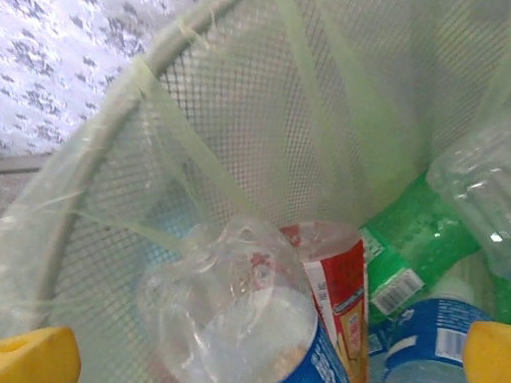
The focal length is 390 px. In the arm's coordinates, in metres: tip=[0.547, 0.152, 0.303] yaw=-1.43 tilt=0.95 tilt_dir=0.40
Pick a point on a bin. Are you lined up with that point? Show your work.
Bin: pixel (135, 70)
Going straight down, the gripper lands at: (330, 360)
Error right in the picture ≈ -0.044 m
Error up in the picture ≈ 0.090 m
Picture right, in the arm's axes = (cos(yaw), sin(yaw)) = (cos(-1.43), sin(-1.43)) = (0.140, -0.990)
Picture up, in the arm's axes = (-sin(yaw), cos(yaw)) = (0.990, 0.140)
Move = error right * picture right + error up * picture up = -0.044 * (0.140, -0.990) + 0.090 * (0.990, 0.140) = (0.083, 0.056) m
Target = tip + move = (0.547, 0.152) + (0.083, 0.056) = (0.630, 0.208) m
Distance to move = sqrt(0.083^2 + 0.056^2) = 0.100 m
Lined up (within 0.02 m)? 0.100 >= 0.02, so no
